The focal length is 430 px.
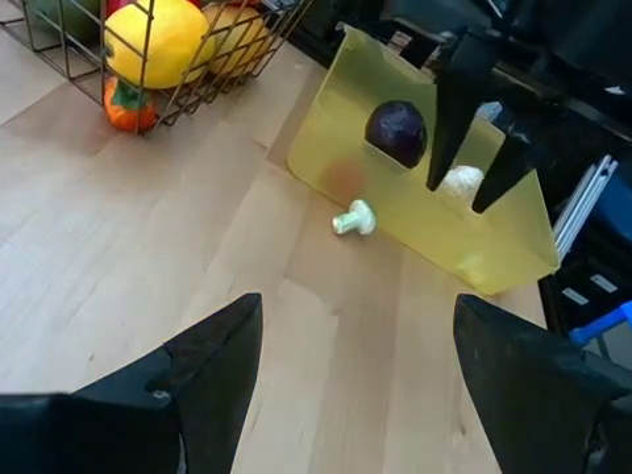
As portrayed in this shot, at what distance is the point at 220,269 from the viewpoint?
0.861ft

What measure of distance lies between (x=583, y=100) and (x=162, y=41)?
0.237 metres

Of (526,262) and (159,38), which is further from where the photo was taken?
(526,262)

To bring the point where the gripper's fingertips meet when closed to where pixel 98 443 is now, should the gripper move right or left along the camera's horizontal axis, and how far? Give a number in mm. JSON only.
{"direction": "left", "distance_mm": 33}

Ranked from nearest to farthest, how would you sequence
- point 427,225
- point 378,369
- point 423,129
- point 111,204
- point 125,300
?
point 125,300 → point 111,204 → point 378,369 → point 427,225 → point 423,129

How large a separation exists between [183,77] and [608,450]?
0.271 meters

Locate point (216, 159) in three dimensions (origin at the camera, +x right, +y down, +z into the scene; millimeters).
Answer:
(-73, -57, 315)

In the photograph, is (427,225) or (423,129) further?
(423,129)

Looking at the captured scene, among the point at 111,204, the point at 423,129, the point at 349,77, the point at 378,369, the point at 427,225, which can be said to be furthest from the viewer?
the point at 349,77

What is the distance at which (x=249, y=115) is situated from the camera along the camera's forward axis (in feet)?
1.194

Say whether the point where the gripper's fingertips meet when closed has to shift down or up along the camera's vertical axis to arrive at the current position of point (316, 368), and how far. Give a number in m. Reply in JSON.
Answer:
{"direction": "down", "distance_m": 0.059}

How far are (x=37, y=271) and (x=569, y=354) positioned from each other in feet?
0.740

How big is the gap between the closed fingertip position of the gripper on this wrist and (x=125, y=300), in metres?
0.159

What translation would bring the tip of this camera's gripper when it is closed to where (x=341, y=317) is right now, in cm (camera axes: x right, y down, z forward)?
(0.6, 3.5, 18.1)

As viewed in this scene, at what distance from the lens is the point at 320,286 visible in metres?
0.296

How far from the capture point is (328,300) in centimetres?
29.2

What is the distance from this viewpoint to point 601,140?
0.796 feet

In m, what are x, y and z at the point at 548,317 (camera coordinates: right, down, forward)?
(0.242, 0.084, 0.438)

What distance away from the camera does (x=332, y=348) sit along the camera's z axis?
0.893ft

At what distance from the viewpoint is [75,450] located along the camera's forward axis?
39 mm

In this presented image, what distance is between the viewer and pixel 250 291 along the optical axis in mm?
265

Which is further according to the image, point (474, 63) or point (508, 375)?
point (474, 63)

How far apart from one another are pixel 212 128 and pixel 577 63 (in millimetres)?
243

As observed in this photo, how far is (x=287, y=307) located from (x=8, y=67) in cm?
23.0

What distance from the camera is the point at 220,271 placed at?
10.30 inches

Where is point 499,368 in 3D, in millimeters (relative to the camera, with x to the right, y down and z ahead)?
(36, 25, 82)

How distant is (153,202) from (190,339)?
206mm
